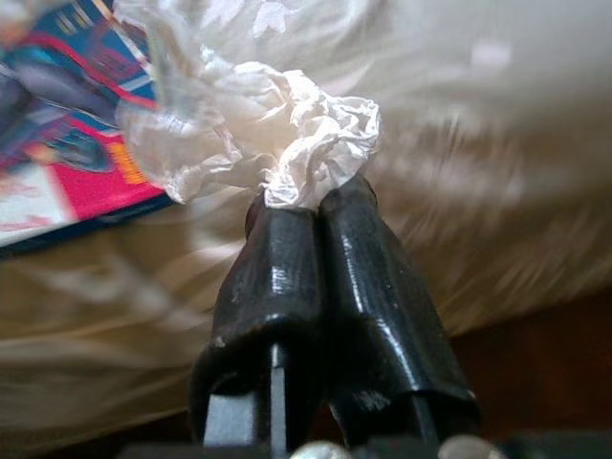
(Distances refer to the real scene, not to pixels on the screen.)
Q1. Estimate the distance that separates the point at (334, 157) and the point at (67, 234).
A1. 15.7 centimeters

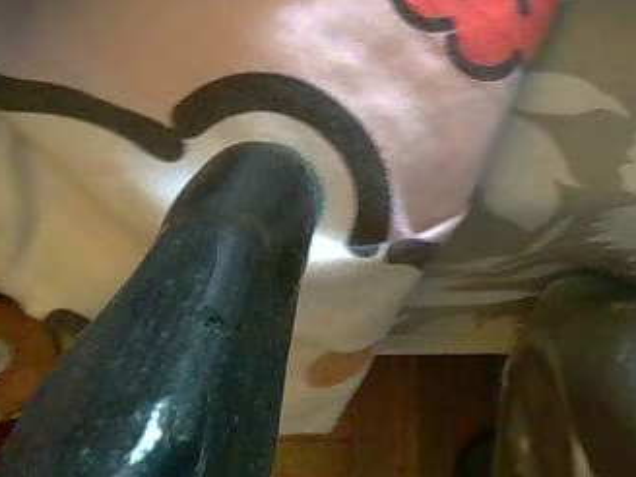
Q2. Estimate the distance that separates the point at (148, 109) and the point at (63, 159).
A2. 2.6 centimeters

